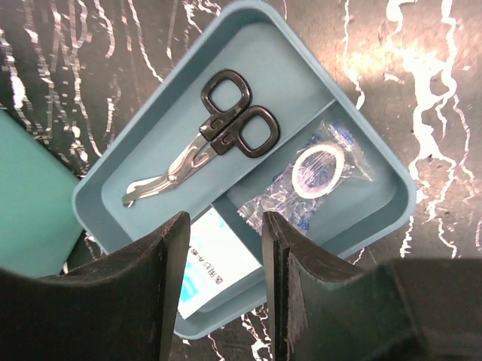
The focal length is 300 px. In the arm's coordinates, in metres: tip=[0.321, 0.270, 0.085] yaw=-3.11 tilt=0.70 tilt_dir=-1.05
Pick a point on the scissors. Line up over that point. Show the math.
Scissors: at (220, 133)
Where the gripper would land: (262, 182)
Offset right in the image ≈ -0.030 m
Offset up in the image ≈ 0.034 m
Image right, in the arm's axes = (cos(yaw), sin(yaw)) = (cos(-3.11), sin(-3.11)) = (-1.000, -0.032)
Image up, in the arm's axes = (-sin(yaw), cos(yaw)) = (0.032, -1.000)
Move = offset right × image right + offset up × image up = -0.030 × (-1.000, -0.032) + 0.034 × (0.032, -1.000) = (0.031, -0.033) m
Target = tip + move = (0.321, 0.270) + (0.031, -0.033) = (0.352, 0.237) m
Length of the move = √(0.031² + (-0.033)²) = 0.045 m
Already lined up (within 0.02 m)? 0.045 ≥ 0.02, so no
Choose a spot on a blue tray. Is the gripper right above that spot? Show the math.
Blue tray: at (250, 40)
Where the gripper would land: (262, 182)
Offset right in the image ≈ -0.010 m
Offset up in the image ≈ 0.093 m
Image right, in the arm's axes = (cos(yaw), sin(yaw)) = (cos(-3.11), sin(-3.11)) = (-1.000, -0.032)
Image up, in the arm's axes = (-sin(yaw), cos(yaw)) = (0.032, -1.000)
Move = offset right × image right + offset up × image up = -0.010 × (-1.000, -0.032) + 0.093 × (0.032, -1.000) = (0.013, -0.093) m
Target = tip + move = (0.321, 0.270) + (0.013, -0.093) = (0.334, 0.177) m
Length of the move = √(0.013² + (-0.093)²) = 0.094 m
Lined up (within 0.02 m)? 0.094 ≥ 0.02, so no
